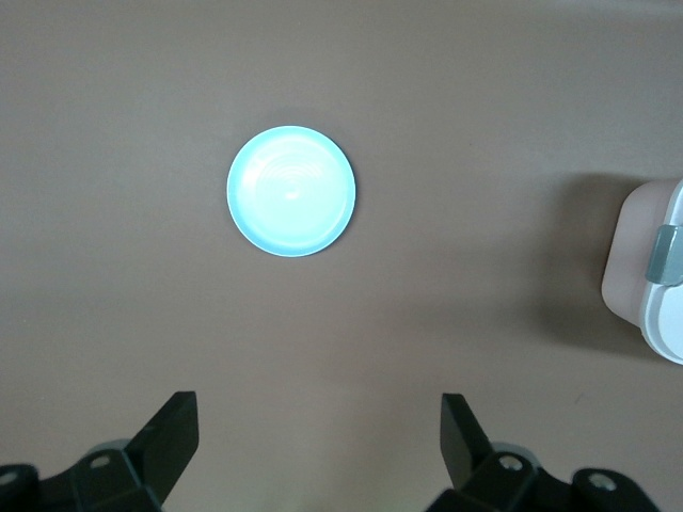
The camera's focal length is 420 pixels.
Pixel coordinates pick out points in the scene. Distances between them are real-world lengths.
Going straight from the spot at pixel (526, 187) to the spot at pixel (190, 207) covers 0.49 m.
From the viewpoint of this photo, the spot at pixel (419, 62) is 0.57 m away.
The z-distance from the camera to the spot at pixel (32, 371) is 0.67 m.
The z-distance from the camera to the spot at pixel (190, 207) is 0.62 m.
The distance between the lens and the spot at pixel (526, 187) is 0.59 m.
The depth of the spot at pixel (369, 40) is 0.57 m.
